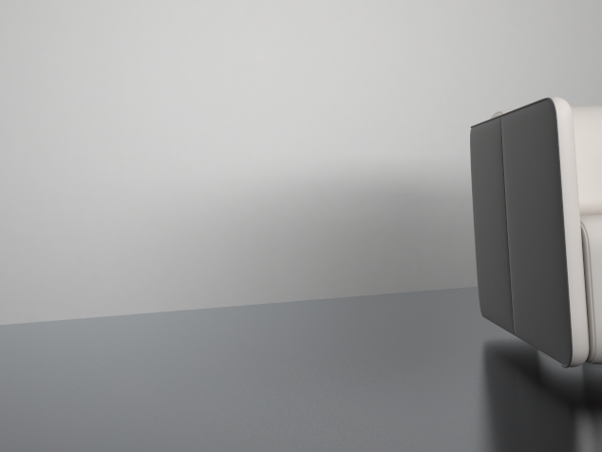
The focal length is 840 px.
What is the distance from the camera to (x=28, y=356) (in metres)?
2.51

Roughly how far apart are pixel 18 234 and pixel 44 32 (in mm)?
795

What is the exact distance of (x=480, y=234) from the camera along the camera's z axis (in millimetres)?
2671

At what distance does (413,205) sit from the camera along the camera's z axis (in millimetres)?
3954

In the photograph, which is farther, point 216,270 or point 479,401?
point 216,270

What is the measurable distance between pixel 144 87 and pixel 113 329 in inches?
39.8

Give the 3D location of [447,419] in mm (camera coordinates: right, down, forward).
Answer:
(287, 375, 1739)

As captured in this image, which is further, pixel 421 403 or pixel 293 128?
pixel 293 128

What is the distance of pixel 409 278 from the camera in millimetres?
3948

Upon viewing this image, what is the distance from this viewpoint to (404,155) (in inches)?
155

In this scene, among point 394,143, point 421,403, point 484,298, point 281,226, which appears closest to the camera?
point 421,403

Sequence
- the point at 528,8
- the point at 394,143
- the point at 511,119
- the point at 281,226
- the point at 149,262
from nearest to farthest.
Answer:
1. the point at 511,119
2. the point at 149,262
3. the point at 281,226
4. the point at 394,143
5. the point at 528,8

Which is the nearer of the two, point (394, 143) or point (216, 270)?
point (216, 270)

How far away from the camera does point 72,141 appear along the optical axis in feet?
10.7

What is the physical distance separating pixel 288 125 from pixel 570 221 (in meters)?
1.92

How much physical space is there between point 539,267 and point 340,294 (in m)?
1.77

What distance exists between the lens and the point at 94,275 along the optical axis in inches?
131

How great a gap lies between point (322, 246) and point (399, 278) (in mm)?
421

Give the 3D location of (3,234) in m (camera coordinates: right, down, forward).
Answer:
(-1.13, 0.03, 3.16)

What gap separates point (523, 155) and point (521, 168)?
4 centimetres

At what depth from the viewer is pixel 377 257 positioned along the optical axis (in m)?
3.88

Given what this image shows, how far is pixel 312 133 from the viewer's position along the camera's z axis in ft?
12.2

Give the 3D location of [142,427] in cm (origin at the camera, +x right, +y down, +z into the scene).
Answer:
(-31, 39, 171)
